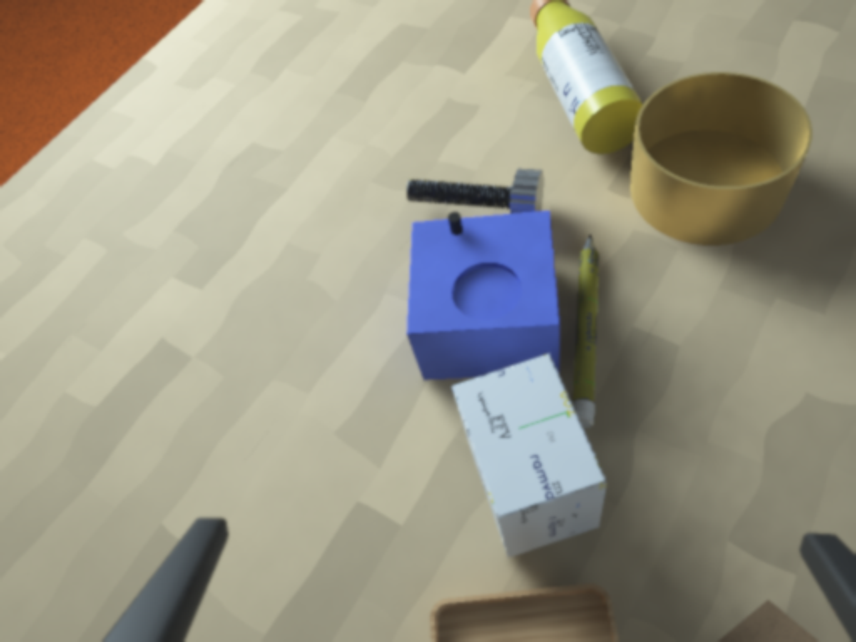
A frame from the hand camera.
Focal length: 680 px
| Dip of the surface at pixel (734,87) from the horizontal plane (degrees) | 89° |
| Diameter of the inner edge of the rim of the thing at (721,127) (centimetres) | 9.4 centimeters |
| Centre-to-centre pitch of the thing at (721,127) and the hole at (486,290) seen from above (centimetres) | 17.7 centimeters |
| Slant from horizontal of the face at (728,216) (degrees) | 88° |
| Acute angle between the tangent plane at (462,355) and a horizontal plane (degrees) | 90° |
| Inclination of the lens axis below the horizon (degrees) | 57° |
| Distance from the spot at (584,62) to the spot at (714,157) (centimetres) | 10.8 centimeters |
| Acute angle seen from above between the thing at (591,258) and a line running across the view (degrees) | 81° |
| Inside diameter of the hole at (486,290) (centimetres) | 3.8 centimeters |
